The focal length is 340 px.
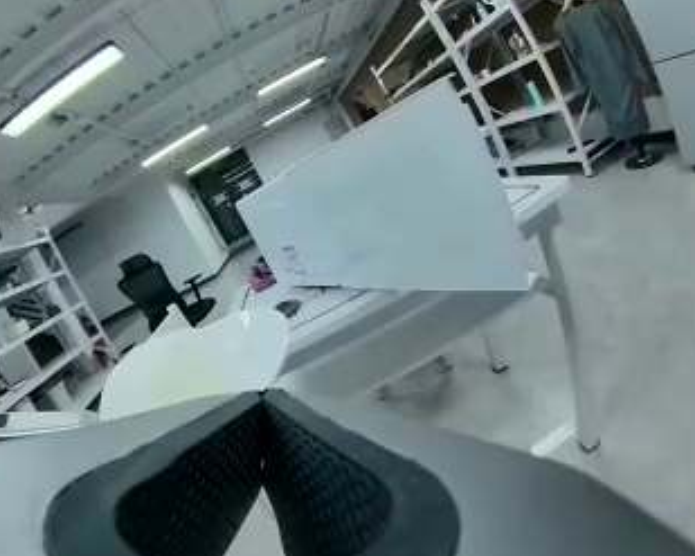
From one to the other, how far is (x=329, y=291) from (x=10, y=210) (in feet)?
14.815

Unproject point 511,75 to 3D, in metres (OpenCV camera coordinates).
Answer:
(1.827, -2.037, 3.181)

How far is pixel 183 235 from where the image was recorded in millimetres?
4566

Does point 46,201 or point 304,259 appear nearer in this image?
point 304,259

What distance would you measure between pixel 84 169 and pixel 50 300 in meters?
2.027

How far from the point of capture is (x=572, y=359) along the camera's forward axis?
0.816m

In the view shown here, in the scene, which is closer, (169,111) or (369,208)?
(369,208)

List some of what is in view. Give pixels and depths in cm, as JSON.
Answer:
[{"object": "tilted white panel", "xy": [394, 208], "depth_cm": 44.9}, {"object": "plate", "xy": [194, 361], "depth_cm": 19.5}]

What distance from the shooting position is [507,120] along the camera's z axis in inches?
116.19

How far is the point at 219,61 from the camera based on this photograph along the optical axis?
3300 mm

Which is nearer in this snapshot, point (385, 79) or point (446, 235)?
point (446, 235)

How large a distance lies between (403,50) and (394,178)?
4.395 m

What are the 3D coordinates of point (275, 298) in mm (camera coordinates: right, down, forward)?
(-180, 54, 857)

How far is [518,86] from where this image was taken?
320.2 centimetres

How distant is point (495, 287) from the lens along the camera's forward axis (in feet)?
1.331

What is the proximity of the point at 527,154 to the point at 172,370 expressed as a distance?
3802 millimetres

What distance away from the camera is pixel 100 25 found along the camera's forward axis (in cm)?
174.5

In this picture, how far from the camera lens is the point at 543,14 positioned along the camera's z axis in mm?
2334
